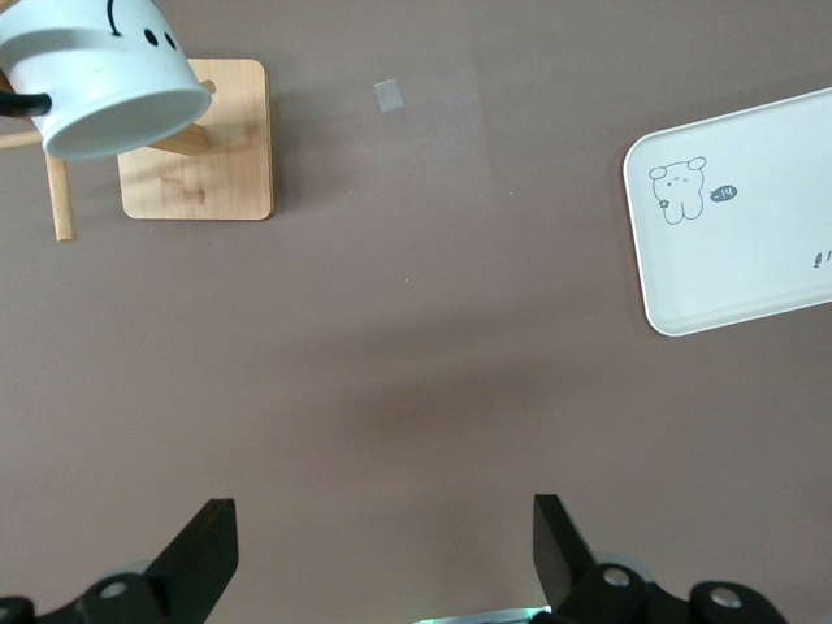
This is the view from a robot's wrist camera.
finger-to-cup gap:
24.6 centimeters
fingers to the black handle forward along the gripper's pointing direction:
8.3 centimeters
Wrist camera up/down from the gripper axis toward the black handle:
up
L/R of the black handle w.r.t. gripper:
left
